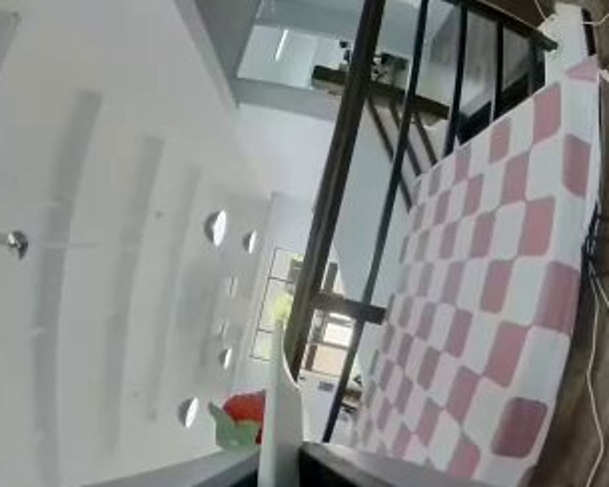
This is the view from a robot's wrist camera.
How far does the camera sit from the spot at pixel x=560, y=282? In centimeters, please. 32.2 centimeters
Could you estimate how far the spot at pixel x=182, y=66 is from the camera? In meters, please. 2.453 meters
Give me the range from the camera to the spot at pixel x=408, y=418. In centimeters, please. 56.6 centimeters
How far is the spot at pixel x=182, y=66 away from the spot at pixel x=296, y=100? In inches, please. 59.1 inches
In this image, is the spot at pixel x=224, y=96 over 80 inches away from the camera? yes
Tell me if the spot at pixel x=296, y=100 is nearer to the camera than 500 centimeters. yes
